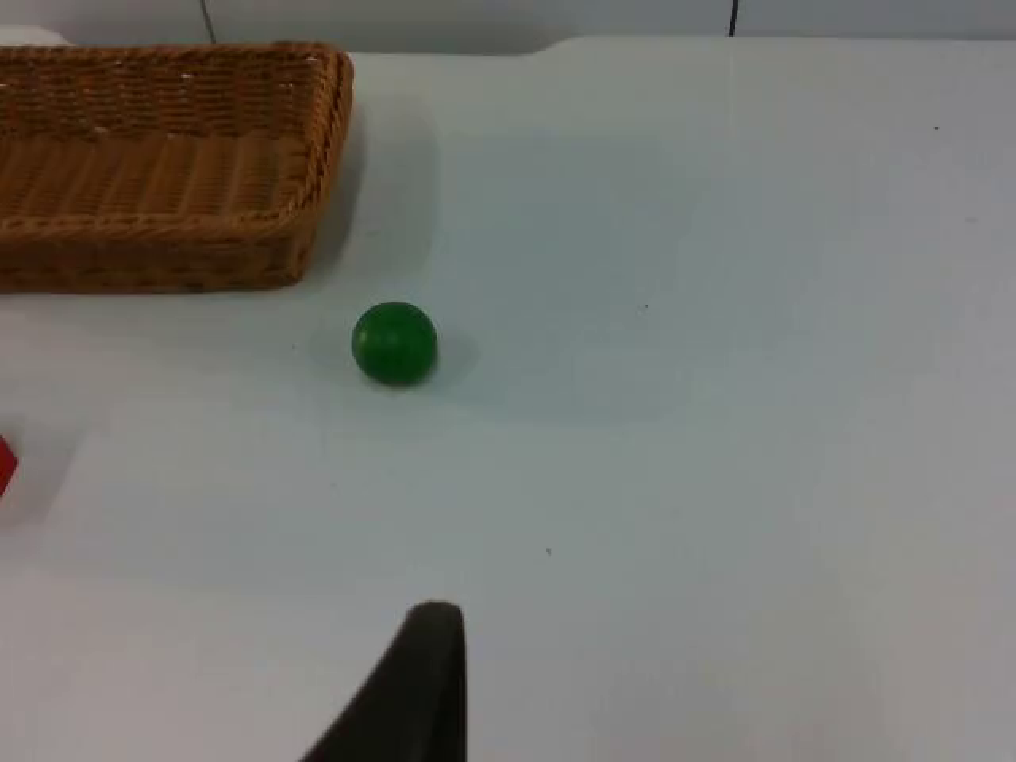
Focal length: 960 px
(1) Is the basket @ x=164, y=167 more or less of a hazard to an arm working on the left side of the view than to one on the right?
Solution: More
(2) If this image were projected onto a see-through screen, is the basket @ x=164, y=167 on the right or left for viewers on the projector's side?
Solution: Left
